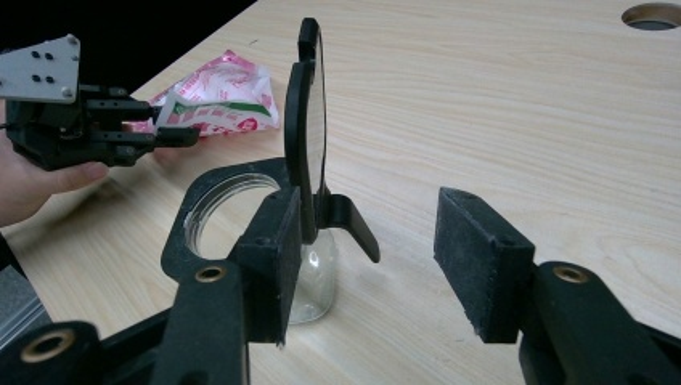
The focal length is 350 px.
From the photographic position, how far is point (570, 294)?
0.06 m

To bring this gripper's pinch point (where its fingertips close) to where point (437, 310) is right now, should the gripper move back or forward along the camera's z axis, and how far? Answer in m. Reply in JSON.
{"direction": "forward", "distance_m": 0.096}

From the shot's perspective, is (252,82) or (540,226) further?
(252,82)

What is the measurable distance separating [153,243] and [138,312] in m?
0.06

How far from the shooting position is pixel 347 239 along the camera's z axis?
10.05 inches

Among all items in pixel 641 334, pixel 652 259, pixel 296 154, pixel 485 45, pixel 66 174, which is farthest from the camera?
pixel 485 45

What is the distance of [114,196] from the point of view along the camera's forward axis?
1.182 ft

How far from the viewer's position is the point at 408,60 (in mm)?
376

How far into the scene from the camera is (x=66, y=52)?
0.25 meters

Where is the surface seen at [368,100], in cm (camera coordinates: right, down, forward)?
(2.9, -9.2, 35.0)

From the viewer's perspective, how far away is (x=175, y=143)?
13.06 inches

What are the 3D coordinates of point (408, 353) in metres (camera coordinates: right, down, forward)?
(0.039, 0.092, 0.198)

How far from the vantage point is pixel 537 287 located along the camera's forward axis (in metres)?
0.07

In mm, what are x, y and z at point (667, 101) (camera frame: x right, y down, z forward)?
(243, -67, 258)

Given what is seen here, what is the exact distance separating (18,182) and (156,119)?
0.12 meters

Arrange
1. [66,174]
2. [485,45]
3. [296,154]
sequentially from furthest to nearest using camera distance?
1. [485,45]
2. [66,174]
3. [296,154]

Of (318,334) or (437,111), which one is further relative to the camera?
(437,111)

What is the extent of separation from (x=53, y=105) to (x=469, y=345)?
31.8cm

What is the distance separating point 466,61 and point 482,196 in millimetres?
170

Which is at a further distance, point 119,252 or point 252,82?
point 252,82

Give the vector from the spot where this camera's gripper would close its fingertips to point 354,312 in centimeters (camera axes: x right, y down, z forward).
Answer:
(0.0, 6.9, 10.8)

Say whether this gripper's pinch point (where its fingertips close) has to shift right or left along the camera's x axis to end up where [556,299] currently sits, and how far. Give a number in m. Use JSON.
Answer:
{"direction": "right", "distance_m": 0.029}

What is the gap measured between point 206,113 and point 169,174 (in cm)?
7.5

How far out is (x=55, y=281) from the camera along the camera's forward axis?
0.31 m

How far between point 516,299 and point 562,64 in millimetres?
320

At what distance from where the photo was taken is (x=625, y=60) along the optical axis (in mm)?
296

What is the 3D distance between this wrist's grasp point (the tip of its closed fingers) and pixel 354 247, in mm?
141
